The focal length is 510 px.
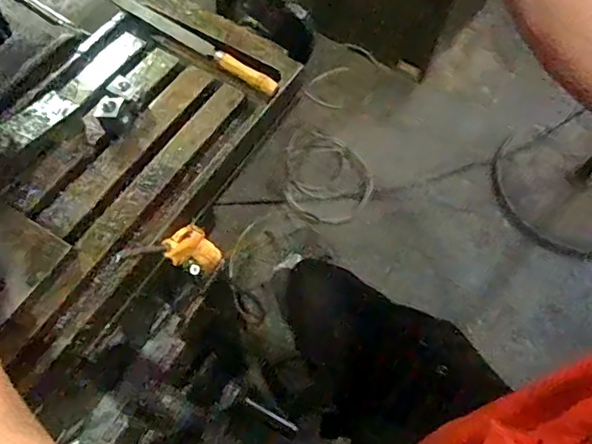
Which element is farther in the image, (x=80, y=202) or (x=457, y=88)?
(x=457, y=88)

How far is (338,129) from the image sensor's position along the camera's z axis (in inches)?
65.30

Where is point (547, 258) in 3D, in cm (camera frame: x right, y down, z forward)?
(73.4, 10.9, 155.4)

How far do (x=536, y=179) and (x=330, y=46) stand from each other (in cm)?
79.8

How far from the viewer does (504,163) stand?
167.6 cm

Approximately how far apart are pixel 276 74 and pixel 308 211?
93.3 cm

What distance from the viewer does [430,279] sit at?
147.1cm

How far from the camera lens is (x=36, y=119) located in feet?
1.619

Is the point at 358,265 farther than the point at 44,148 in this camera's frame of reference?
Yes

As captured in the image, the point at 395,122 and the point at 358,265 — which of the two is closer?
the point at 358,265

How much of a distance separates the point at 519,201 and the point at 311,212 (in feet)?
2.151

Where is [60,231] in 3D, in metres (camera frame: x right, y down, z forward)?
(-0.228, 0.009, 0.478)

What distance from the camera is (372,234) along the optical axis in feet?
5.006

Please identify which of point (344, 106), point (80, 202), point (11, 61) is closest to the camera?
point (80, 202)

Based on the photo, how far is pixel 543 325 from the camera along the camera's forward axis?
141.7cm

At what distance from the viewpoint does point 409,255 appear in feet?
4.902

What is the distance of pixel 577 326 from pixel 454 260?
0.351 meters

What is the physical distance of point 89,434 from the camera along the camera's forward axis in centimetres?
55.0

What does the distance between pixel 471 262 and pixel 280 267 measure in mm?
647

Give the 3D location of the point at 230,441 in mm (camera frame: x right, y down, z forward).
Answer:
(-81, 269, 616)

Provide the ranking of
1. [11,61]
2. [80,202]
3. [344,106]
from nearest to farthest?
1. [80,202]
2. [11,61]
3. [344,106]

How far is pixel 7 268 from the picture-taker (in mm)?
442

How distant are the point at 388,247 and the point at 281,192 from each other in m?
0.353
